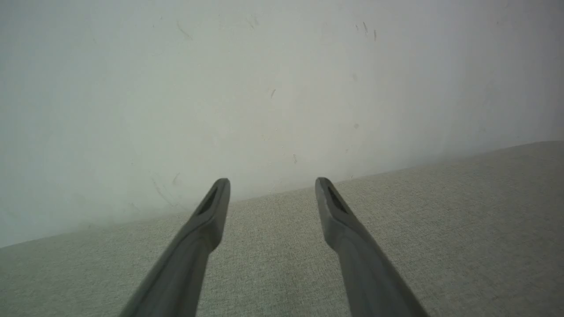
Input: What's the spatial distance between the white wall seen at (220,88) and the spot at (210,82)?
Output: 0.7 inches
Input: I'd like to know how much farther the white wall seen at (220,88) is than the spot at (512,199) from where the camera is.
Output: 5.2 inches
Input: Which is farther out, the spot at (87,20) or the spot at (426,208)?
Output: The spot at (87,20)
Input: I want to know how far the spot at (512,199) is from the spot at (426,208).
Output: 3.5 inches
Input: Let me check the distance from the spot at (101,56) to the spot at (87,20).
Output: 1.9 inches
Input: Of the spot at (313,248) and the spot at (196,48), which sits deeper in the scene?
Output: The spot at (196,48)
